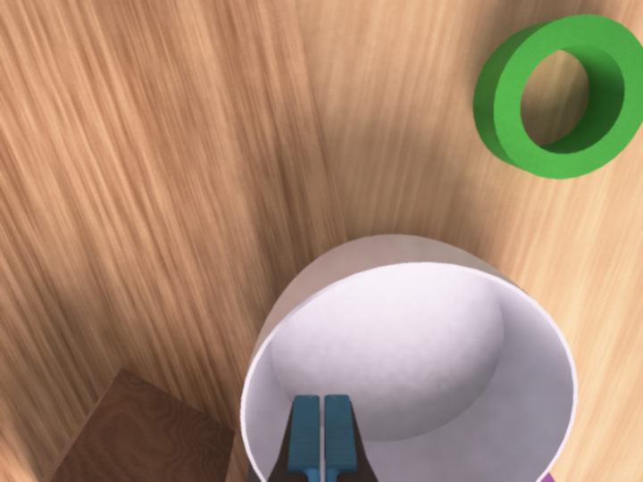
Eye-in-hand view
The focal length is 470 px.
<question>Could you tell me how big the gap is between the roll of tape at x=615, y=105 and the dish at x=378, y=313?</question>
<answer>3.1 centimeters</answer>
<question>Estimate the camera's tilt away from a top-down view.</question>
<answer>19 degrees</answer>
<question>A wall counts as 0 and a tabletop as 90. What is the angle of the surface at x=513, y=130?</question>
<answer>90 degrees</answer>
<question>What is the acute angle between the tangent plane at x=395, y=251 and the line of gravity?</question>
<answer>3 degrees</answer>
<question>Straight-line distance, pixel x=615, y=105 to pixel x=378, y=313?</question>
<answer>10.4 centimeters</answer>
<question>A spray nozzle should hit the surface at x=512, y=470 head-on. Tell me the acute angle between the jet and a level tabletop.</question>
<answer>2 degrees</answer>
